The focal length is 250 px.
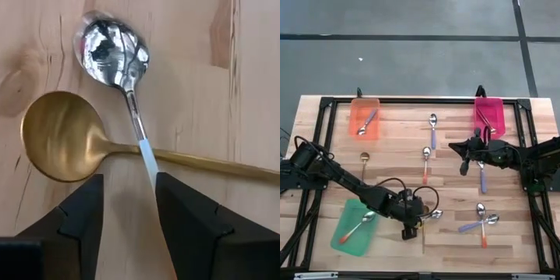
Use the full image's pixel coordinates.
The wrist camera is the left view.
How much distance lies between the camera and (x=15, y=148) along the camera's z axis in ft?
0.304

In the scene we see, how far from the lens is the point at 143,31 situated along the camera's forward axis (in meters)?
0.118

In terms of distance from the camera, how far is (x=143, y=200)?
104 mm

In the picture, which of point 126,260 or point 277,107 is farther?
point 277,107

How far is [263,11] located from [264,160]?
8.4cm

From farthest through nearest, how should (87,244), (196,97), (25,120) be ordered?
(196,97) > (25,120) > (87,244)

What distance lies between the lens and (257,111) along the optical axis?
5.26 inches

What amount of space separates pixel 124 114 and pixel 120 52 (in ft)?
0.083

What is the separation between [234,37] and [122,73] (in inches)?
2.88

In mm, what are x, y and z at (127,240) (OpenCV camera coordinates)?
(-5, 41, 103)

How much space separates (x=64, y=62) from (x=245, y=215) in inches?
4.16

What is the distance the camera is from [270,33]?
0.147 metres

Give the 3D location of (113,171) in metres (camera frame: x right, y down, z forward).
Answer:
(-0.011, 0.012, 0.101)

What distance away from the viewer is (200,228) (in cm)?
6.9

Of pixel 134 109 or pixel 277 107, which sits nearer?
pixel 134 109

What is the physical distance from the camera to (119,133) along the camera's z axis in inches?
4.08

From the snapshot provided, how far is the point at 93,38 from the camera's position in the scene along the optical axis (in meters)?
0.102
